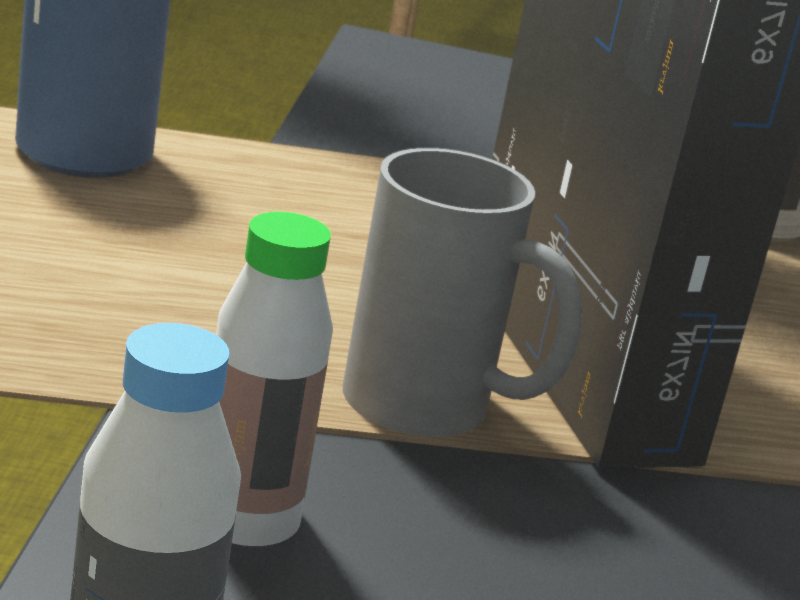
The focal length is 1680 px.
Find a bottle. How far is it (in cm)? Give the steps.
Location: (276, 370)
Edge pixels: (274, 212), (274, 543)
Size in the image = 543 - 212 = 331 px
Actual size: about 13.0 cm
Distance from the camera = focal length * actual size / size in the image = 1680 * 13.0 / 331 = 66.0 cm
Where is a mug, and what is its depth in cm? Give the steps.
Location: (448, 294)
Edge pixels: (447, 435), (495, 161)
Size in the image = sqrt((495 - 447)^2 + (435 - 161)^2) = 278 px
Actual size: about 12.3 cm
Distance from the camera = focal length * actual size / size in the image = 1680 * 12.3 / 278 = 74.3 cm
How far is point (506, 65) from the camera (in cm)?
123.3
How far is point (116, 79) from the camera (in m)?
0.90
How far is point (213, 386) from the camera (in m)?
0.49
